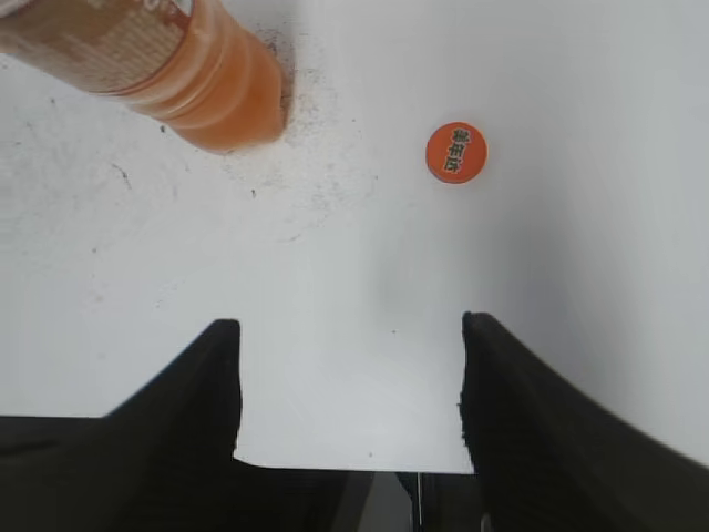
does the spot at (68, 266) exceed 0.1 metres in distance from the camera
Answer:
Yes.
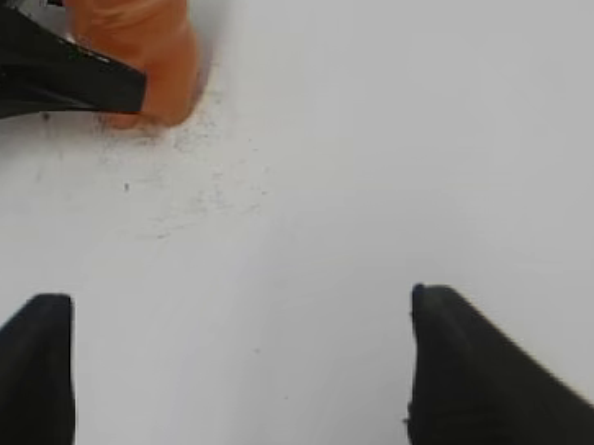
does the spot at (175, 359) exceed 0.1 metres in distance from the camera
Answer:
Yes.
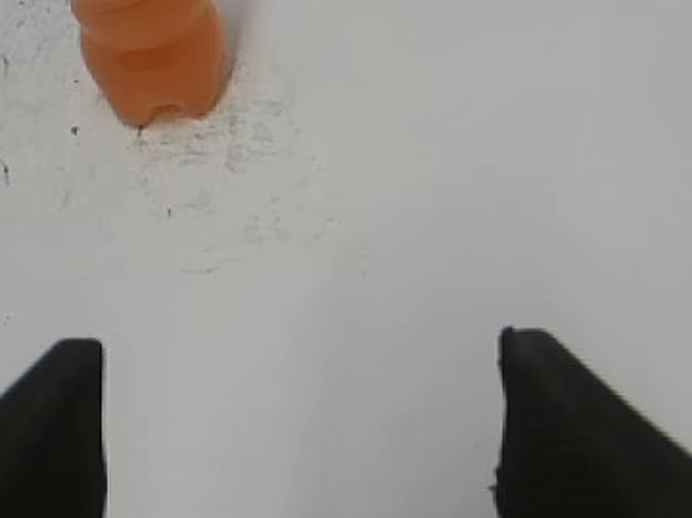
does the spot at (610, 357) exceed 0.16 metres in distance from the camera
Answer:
Yes.
